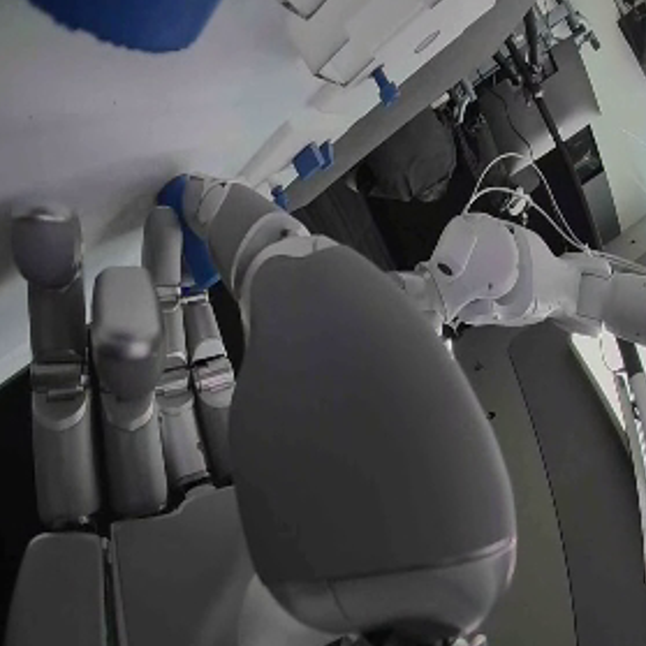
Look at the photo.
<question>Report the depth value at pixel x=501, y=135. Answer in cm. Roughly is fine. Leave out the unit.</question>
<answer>142</answer>
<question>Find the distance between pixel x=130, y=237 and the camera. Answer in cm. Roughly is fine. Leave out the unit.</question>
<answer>15</answer>
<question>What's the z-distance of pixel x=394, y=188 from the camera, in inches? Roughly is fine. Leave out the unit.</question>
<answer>59</answer>
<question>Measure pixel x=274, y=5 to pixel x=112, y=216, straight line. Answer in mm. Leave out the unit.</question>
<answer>97</answer>
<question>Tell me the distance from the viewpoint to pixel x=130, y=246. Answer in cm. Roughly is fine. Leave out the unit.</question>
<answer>16</answer>
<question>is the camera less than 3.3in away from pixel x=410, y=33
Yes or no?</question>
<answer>no</answer>
